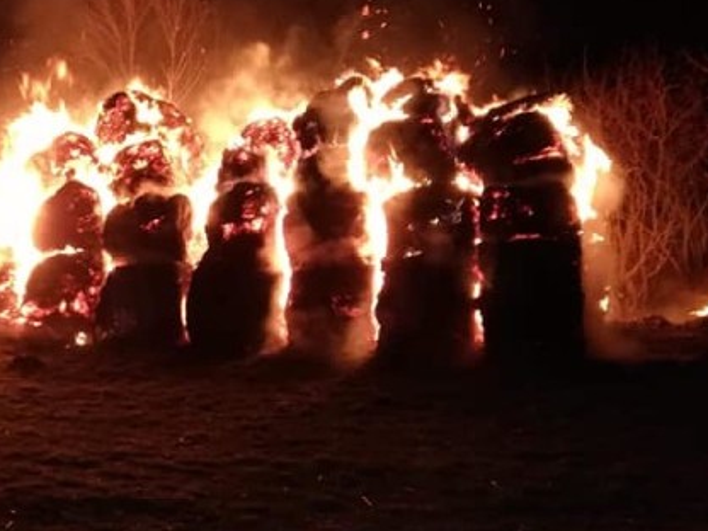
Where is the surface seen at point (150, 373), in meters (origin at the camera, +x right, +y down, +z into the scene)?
(-2.14, 1.14, 12.91)

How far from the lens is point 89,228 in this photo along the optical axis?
1537 centimetres

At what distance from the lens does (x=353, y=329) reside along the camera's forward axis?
13.8 metres

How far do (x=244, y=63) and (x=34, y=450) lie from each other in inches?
745

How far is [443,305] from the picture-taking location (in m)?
13.4

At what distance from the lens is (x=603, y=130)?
21351 mm

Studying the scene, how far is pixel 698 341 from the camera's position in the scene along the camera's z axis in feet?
49.5

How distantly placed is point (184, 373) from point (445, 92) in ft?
15.7

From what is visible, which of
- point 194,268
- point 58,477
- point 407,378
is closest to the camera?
point 58,477

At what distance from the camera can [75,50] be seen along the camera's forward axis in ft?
91.1

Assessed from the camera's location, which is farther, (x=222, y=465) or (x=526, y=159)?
(x=526, y=159)

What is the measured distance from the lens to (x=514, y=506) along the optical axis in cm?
795

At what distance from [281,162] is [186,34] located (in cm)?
1250

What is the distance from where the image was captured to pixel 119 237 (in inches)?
578

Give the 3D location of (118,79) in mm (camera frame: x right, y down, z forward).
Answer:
(-5106, -4041, 26770)

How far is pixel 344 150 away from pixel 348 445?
5.65 m

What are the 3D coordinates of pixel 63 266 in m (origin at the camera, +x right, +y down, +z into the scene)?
(-3.59, 0.00, 15.13)

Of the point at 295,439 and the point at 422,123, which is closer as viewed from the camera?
the point at 295,439

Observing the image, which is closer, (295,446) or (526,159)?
(295,446)

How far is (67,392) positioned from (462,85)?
7180 mm

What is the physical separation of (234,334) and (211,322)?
11.7 inches

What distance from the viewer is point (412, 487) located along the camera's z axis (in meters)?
8.38

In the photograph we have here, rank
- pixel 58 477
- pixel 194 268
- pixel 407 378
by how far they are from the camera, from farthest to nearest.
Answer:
pixel 194 268, pixel 407 378, pixel 58 477
